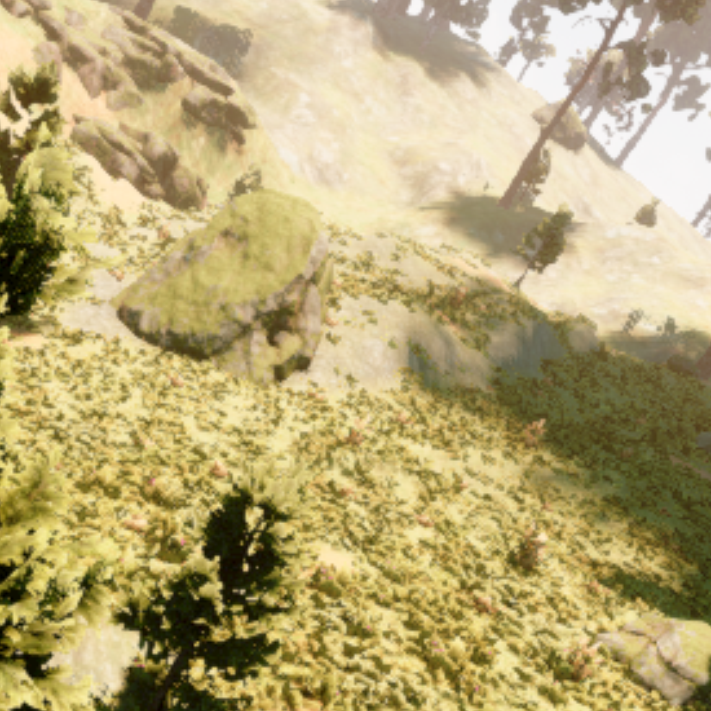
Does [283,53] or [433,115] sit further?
[433,115]

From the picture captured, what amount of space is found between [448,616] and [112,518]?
573cm

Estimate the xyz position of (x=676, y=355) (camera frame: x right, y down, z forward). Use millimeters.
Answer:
(13370, 376, 37043)

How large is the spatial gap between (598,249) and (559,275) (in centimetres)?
552

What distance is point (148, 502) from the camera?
533 inches

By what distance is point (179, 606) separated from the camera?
7587 millimetres

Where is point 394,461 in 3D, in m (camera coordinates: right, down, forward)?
(0.82, 2.44, 18.44)

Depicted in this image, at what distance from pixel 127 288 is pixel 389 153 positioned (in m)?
41.6

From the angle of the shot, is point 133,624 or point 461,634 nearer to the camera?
point 133,624

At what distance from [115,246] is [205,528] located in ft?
71.1

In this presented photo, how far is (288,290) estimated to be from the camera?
72.7 feet

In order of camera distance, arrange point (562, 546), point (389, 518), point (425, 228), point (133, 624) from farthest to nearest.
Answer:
point (425, 228) → point (562, 546) → point (389, 518) → point (133, 624)

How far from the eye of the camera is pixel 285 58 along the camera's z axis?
64554 millimetres

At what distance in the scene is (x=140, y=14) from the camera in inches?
2190

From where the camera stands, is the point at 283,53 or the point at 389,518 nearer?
the point at 389,518

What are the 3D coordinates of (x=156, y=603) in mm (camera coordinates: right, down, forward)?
(-1984, 2469, 7784)

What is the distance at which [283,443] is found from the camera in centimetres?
1790

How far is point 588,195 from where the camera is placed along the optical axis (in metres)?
77.4

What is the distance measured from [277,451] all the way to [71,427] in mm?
4303

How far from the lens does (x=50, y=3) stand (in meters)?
43.9

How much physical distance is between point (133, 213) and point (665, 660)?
2516 cm

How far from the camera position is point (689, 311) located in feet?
154

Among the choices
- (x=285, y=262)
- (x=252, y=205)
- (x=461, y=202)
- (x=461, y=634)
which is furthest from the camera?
(x=461, y=202)
